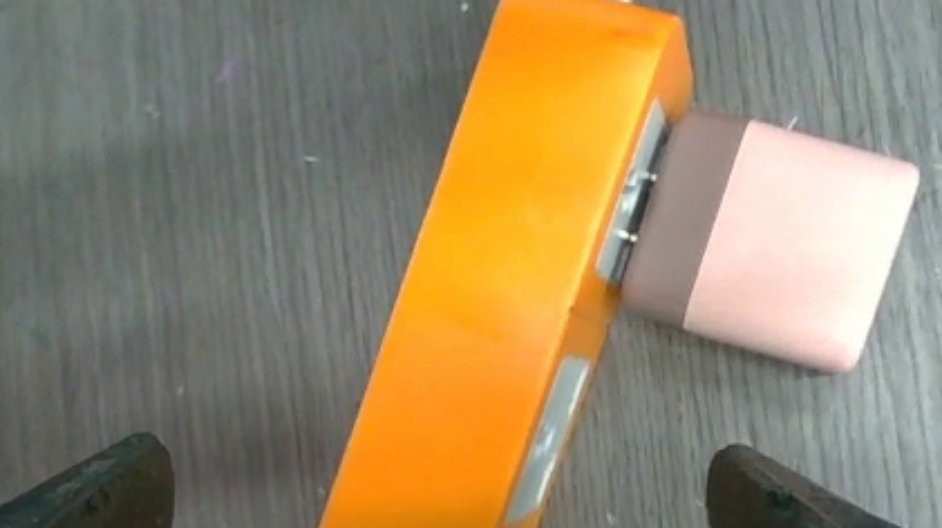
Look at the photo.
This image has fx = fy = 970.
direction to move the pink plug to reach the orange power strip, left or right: left
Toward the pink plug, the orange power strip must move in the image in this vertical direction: down.
